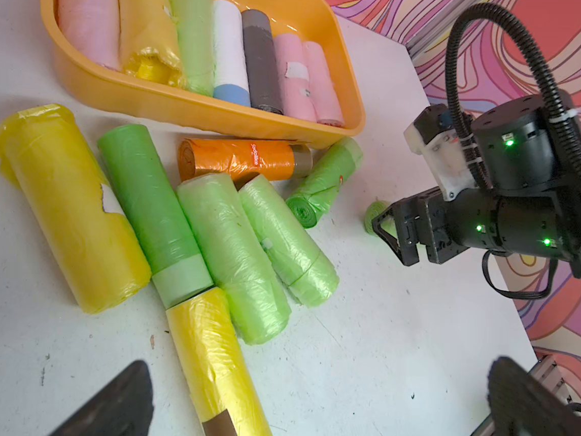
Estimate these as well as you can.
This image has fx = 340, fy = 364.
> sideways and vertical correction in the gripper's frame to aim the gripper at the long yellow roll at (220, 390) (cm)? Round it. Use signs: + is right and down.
-7, 15
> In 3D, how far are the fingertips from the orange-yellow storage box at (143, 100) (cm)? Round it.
28
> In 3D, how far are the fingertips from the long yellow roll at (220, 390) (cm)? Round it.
19
